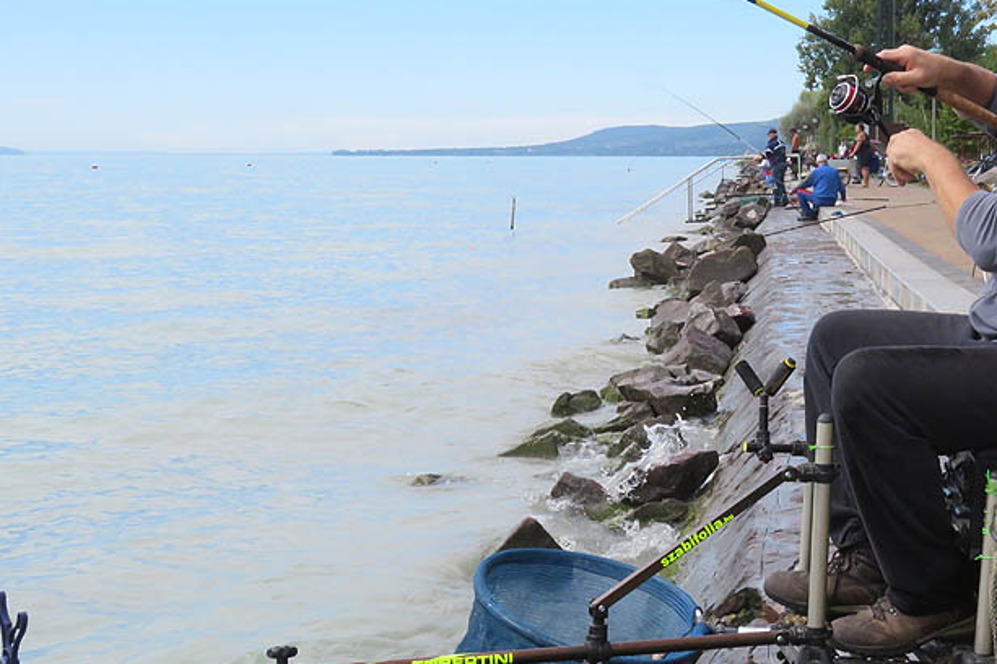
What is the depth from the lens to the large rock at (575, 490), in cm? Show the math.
Edges: (553, 484), (609, 497)
Physical size across the view ~ 38.9 cm
Apparent size = sqrt((609 - 553)**2 + (497 - 484)**2) = 57 px
Focal length ~ 1350 px
Distance = focal length * physical size / apparent size = 1350 * 38.9 / 57 = 921.3 cm
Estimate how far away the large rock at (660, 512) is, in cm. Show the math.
Edges: (632, 512), (689, 512)
Physical size across the view ~ 35.6 cm
Apparent size = 689 - 632 = 57 px
Distance = focal length * physical size / apparent size = 1350 * 35.6 / 57 = 843.2 cm
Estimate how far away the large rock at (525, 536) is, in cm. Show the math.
Edges: (497, 549), (561, 548)
Physical size across the view ~ 31.4 cm
Apparent size = sqrt((561 - 497)**2 + (549 - 548)**2) = 64 px
Distance = focal length * physical size / apparent size = 1350 * 31.4 / 64 = 662.3 cm
